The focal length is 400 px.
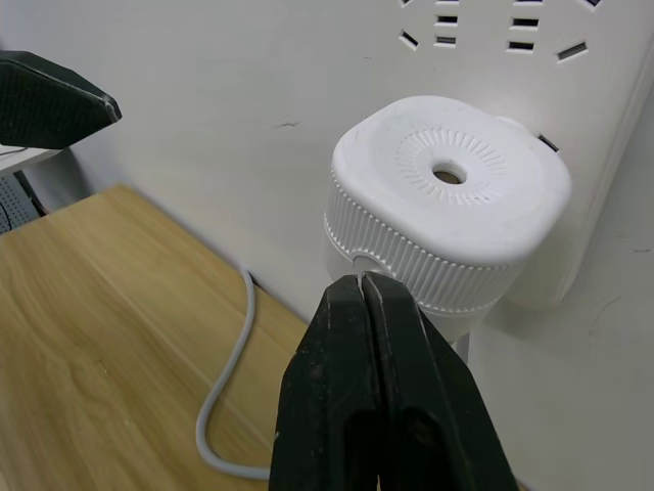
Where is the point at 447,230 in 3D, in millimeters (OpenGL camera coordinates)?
(28, 3, -94)

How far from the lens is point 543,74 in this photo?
0.120 metres

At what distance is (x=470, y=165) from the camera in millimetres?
112

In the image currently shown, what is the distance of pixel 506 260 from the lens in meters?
0.093

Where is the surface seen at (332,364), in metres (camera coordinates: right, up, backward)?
(0.001, -0.019, -0.063)

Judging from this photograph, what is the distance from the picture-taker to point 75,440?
30.5cm

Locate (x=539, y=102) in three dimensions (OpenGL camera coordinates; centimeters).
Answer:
(6.7, 4.5, -12.5)

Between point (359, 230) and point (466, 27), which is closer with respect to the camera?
point (359, 230)

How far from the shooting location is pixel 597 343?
6.89 inches

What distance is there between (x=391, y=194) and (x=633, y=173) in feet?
0.280

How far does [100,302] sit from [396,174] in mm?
394

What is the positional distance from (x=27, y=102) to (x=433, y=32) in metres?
0.133

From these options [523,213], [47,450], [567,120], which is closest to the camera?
[523,213]

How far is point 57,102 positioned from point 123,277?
0.347 meters

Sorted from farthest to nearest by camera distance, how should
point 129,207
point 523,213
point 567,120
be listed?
point 129,207 > point 567,120 > point 523,213

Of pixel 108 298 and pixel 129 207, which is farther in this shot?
pixel 129 207

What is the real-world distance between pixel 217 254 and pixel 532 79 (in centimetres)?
39.8

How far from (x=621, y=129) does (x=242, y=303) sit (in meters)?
0.348

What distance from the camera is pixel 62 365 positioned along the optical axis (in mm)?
350

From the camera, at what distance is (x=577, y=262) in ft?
0.501

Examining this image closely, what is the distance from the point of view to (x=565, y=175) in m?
0.112

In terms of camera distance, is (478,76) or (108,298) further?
(108,298)

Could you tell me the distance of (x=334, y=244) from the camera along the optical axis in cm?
11.5
